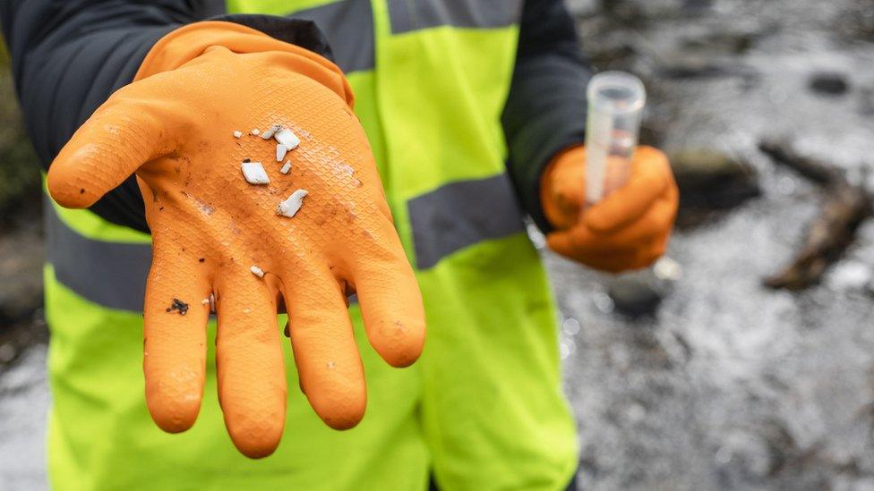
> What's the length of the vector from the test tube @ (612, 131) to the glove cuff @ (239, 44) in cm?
29
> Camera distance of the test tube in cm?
83
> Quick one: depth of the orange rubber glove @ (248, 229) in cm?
61
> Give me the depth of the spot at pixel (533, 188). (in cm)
85
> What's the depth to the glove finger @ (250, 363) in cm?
58
